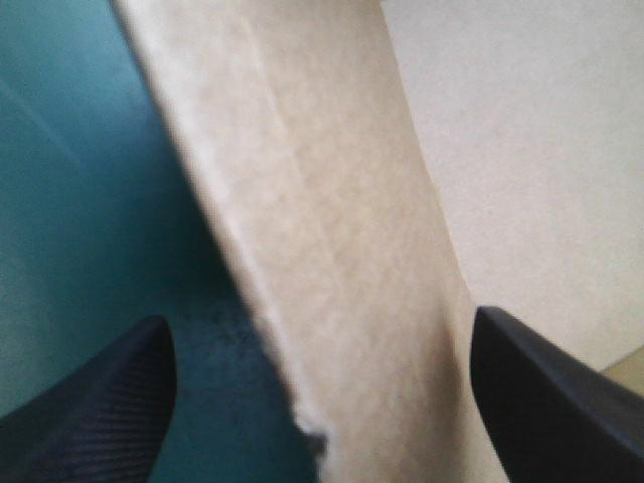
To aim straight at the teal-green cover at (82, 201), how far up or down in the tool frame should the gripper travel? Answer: up 2.1 cm
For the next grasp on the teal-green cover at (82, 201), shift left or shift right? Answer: left
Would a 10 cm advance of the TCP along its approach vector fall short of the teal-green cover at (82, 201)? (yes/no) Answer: no
